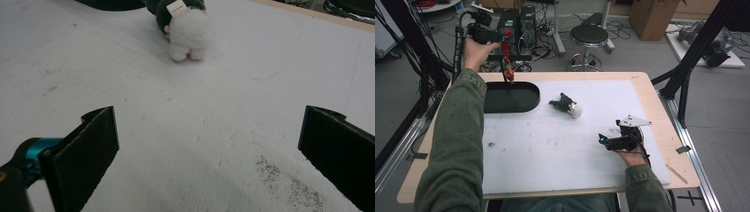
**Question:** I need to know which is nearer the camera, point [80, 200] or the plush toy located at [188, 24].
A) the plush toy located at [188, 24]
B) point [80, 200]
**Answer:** B

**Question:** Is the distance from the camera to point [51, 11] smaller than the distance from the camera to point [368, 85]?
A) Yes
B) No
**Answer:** B

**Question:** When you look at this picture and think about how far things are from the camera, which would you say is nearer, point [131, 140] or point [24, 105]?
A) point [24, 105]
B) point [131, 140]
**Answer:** B

